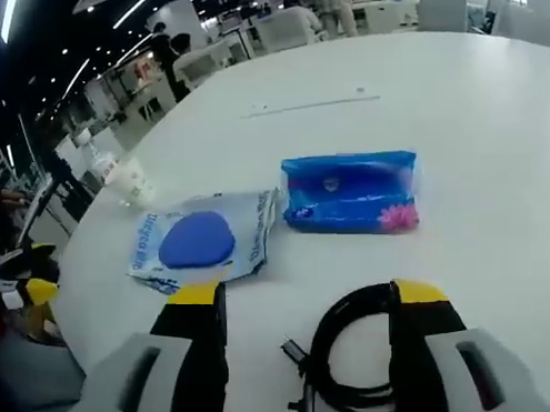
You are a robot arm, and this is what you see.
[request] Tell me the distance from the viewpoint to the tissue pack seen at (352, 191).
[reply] Roughly 20.7 cm
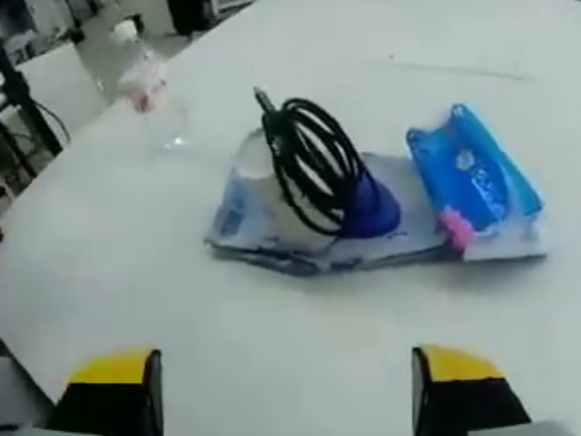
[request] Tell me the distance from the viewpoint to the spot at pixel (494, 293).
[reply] Roughly 22.5 cm
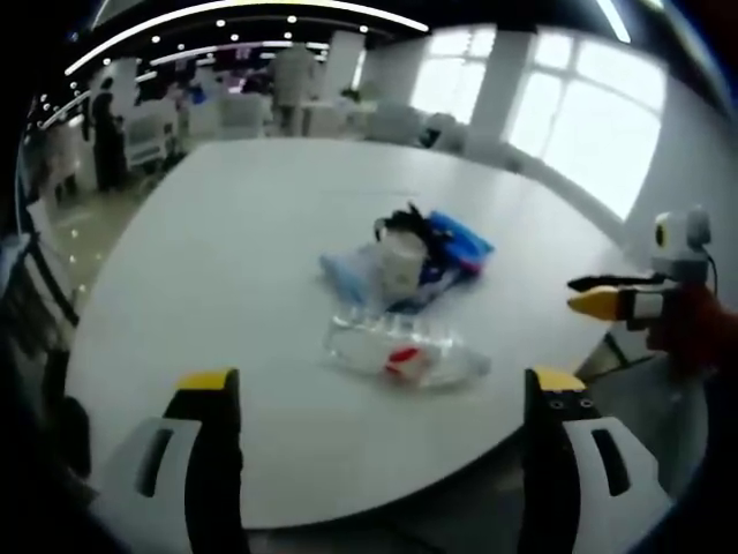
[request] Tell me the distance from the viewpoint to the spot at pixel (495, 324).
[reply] Roughly 32.9 cm
